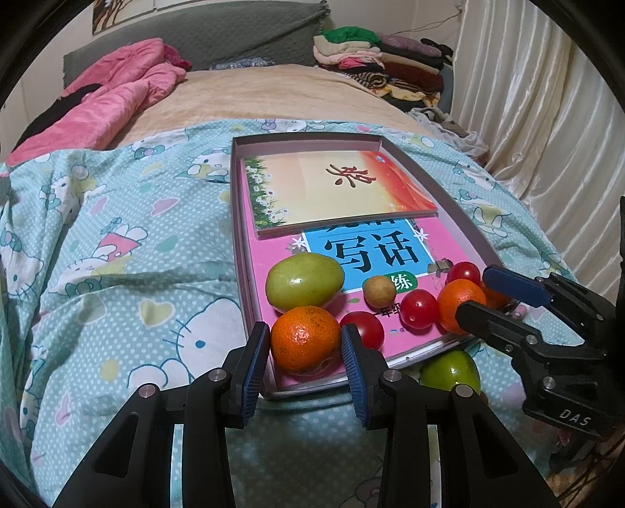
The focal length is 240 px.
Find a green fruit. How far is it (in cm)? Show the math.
Pixel: (305, 279)
Opposite edges: (265, 286), (344, 274)
Size in the image = √((344 − 265)² + (286 − 274)²) = 80 px
Real size ≈ 5.0 cm
Depth = focal length × real size ÷ size in the image = 240 × 5.0 ÷ 80 = 15.0 cm
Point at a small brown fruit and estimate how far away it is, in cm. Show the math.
Pixel: (379, 291)
Opposite edges: (363, 297), (396, 289)
Size in the image = √((396 − 363)² + (297 − 289)²) = 34 px
Real size ≈ 2.4 cm
Depth = focal length × real size ÷ size in the image = 240 × 2.4 ÷ 34 = 16.9 cm
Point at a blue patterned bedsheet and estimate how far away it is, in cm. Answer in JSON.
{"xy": [117, 274], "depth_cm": 14.6}
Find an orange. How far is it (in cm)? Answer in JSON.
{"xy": [305, 338], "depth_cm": 11.0}
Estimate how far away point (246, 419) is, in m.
0.068
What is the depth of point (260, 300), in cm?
16.8
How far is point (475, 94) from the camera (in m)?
1.032
